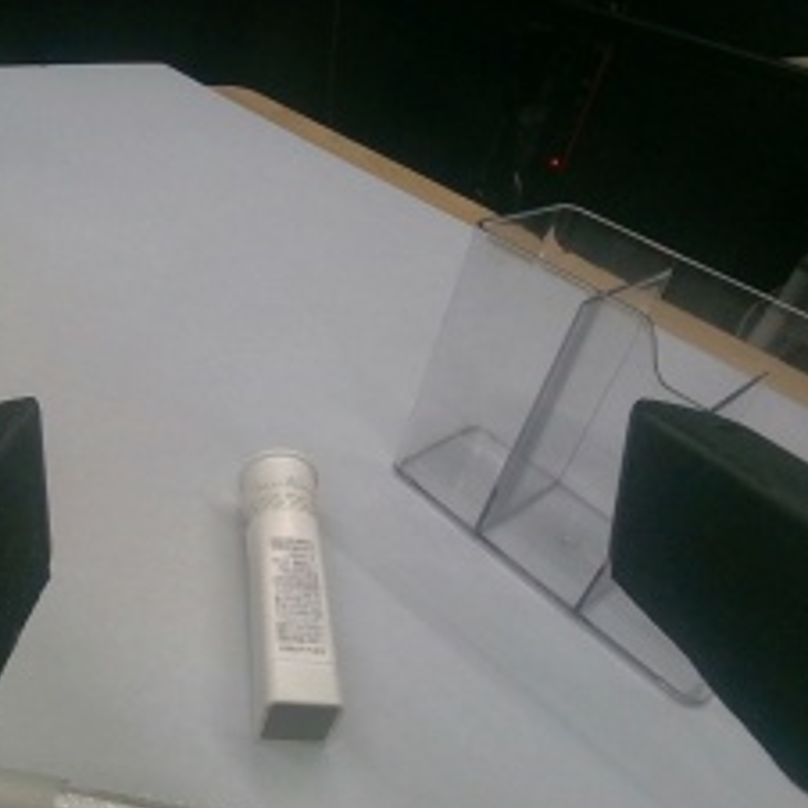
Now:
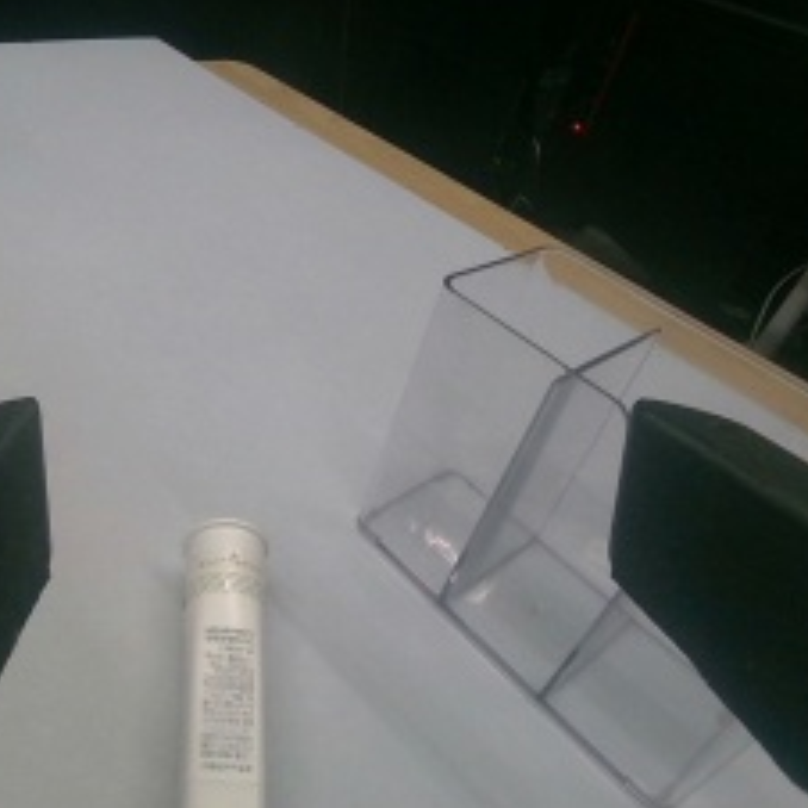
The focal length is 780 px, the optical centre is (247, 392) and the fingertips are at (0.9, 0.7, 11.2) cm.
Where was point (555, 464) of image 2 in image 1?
[571, 416]
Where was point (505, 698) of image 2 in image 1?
[542, 612]
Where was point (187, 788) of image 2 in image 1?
[268, 667]
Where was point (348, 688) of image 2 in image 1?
[398, 603]
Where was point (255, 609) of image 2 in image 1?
[313, 525]
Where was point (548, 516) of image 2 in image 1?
[567, 463]
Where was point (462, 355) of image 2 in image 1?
[483, 321]
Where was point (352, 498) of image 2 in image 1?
[386, 448]
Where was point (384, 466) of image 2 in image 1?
[413, 422]
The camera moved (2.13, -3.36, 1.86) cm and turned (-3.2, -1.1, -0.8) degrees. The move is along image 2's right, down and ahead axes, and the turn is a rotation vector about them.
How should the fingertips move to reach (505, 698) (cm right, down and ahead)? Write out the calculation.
Match in image 1: (542, 612)
Lens distortion: small
With the camera's turn undone = (542, 612) rotated by (3.2, 1.1, 0.8) degrees = (552, 571)
Shift in y = 571 - 698 = -127 px
Pixels from centre = 571 - 392 = 179 px
Depth = (focal length · move down - pixels from centre · move ahead) / shift = (780 · (-3.36) - 179 · 1.86) / (-127) = (-2620.8 - 332.94) / (-127) = -2953.74 / (-127) = 23.3 cm
Right of the camera ≈ 7.8 cm
Down from the camera ≈ 9.2 cm
Offset = (right, down, depth) - fingertips = (7.8, 9.2, 23.3) - (0.9, 0.7, 11.2) = (6.9, 8.5, 12.1) cm
Is that point where the fingertips would close? no
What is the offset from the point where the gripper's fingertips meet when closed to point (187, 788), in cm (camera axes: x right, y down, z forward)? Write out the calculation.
Match in image 1: (268, 667)
Lens distortion: small
With the camera's turn undone = (268, 667) rotated by (3.2, 1.1, 0.8) degrees = (279, 619)
Shift in y = 619 - 788 = -169 px
Pixels from centre = 619 - 392 = 227 px
Depth = (focal length · move down - pixels from centre · move ahead) / shift = (780 · (-3.36) - 227 · 1.86) / (-169) = (-2620.8 - 422.22) / (-169) = -3043.02 / (-169) = 18.0 cm
Right of the camera = (x - centre x) · depth / focal length = (187 - 247) · 18.0 / 780 = -1.4 cm
Down from the camera = (y - centre y) · depth / focal length = (788 - 392) · 18.0 / 780 = 9.1 cm
Offset = (right, down, depth) - fingertips = (-1.4, 9.1, 18.0) - (0.9, 0.7, 11.2) = (-2.3, 8.4, 6.8) cm
Is that point where the fingertips would close? no
